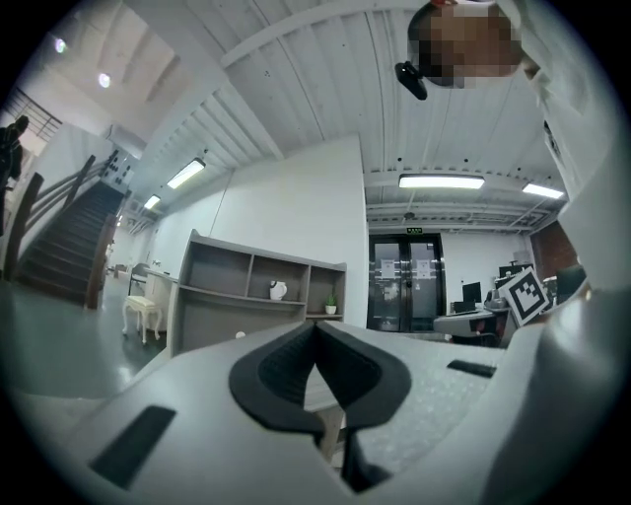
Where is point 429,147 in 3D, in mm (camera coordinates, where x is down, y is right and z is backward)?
(-1349, 1499, -1417)

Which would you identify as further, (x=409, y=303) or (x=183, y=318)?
(x=409, y=303)

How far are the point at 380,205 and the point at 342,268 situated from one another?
223.3 centimetres

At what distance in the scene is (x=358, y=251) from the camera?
3.544 feet

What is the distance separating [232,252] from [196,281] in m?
0.248

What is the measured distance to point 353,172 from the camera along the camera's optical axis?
4.301ft

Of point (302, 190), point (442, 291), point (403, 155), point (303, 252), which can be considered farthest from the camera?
point (442, 291)

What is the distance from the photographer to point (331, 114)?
4.250 ft

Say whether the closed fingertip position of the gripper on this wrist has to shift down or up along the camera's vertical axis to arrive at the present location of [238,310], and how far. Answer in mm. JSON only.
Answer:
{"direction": "down", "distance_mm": 268}

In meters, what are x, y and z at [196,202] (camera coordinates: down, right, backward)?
(-0.915, -2.250, -2.329)

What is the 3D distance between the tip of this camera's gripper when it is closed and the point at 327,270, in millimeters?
889

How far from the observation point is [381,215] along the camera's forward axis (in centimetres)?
326.2

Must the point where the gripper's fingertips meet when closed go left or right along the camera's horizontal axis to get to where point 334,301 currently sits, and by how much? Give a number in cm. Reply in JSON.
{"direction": "right", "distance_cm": 12.2}

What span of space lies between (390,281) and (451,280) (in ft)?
4.872

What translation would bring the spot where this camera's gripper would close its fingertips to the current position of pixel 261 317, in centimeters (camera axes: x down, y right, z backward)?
(31.7, -30.1, -64.9)

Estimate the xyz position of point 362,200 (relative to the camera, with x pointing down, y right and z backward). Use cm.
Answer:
(-42.3, 40.5, -119.2)

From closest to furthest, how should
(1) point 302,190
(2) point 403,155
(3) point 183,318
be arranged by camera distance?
(3) point 183,318
(1) point 302,190
(2) point 403,155

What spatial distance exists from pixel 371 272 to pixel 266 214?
118.93 inches

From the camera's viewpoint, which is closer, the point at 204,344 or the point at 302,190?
the point at 204,344

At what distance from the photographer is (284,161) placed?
67.55 inches

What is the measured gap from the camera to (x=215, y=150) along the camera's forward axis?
1724 millimetres

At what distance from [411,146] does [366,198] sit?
4.368ft

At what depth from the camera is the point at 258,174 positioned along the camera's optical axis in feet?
5.973

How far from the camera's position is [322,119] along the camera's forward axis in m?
1.362

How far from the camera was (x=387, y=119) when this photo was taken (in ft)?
4.048

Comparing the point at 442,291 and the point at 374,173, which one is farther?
the point at 442,291

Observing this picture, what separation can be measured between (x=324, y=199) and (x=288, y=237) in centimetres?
48.1
